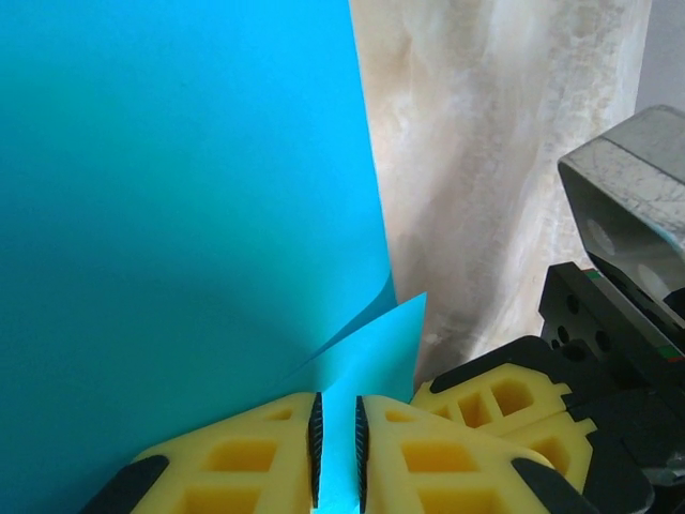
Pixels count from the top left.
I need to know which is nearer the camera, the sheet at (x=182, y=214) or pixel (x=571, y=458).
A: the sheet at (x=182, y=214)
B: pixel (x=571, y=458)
A
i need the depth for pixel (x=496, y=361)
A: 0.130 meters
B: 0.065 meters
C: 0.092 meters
A
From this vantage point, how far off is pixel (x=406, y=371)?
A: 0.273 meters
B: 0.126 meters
B
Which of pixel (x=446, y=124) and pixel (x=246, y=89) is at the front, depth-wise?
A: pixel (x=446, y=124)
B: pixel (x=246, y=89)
B
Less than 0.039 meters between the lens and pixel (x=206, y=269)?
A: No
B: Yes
A
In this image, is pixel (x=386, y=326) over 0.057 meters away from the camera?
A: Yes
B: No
A
